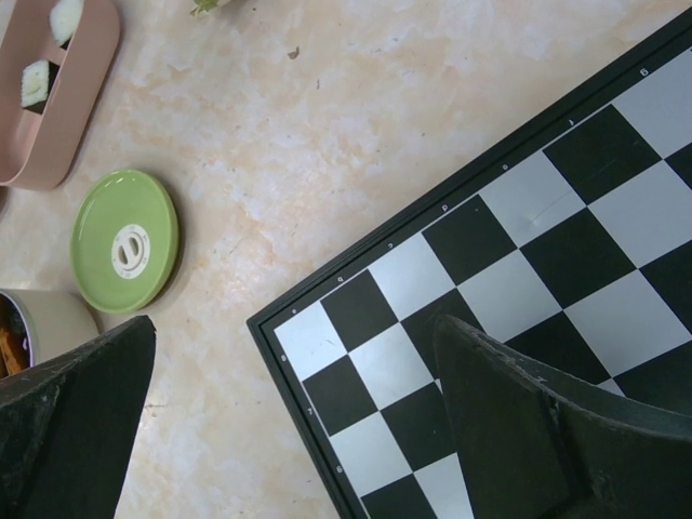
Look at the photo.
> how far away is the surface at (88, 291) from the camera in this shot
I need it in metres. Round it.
Around 0.36 metres.
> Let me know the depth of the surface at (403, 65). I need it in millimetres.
That's 294 millimetres.
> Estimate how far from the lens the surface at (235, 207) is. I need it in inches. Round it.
The camera is 13 inches from the surface at (235, 207).
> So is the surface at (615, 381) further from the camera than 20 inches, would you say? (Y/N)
N.
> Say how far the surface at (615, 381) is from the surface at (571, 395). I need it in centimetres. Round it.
Around 16 centimetres.
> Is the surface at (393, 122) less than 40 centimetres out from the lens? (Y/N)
Y.
